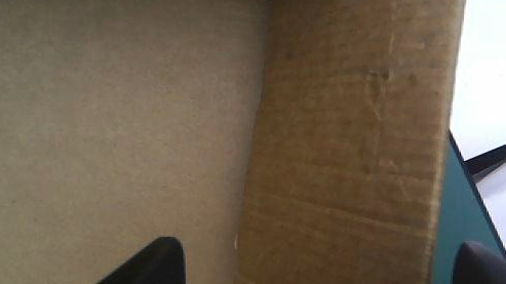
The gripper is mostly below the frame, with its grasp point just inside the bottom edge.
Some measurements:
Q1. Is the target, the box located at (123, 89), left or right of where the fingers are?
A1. Left

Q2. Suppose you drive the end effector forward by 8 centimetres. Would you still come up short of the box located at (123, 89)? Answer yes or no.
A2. Yes

